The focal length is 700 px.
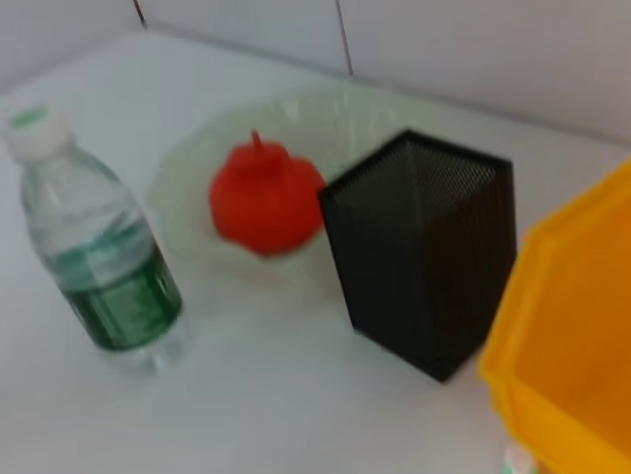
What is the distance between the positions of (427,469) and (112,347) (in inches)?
7.80

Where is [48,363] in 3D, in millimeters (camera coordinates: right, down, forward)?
(-176, 83, 467)

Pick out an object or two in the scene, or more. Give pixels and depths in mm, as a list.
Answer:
- bottle [100, 252]: 385 mm
- pen holder [423, 252]: 323 mm

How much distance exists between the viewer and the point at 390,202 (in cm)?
40.4

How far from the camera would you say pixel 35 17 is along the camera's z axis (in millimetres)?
878

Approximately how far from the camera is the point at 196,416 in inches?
15.91

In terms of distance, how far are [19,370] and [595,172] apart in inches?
16.44

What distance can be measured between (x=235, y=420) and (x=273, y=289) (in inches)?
4.17

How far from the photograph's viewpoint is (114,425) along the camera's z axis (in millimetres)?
412

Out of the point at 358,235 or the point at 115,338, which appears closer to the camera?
the point at 358,235

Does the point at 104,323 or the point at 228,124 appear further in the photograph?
the point at 228,124

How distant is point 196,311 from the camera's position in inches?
18.71

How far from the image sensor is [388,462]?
1.165 ft

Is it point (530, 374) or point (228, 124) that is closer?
point (530, 374)

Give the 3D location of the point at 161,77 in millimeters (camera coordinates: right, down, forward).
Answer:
(-179, -186, 816)

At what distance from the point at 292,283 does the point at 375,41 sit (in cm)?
28.1

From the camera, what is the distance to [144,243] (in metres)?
0.402

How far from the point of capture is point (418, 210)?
41.6cm
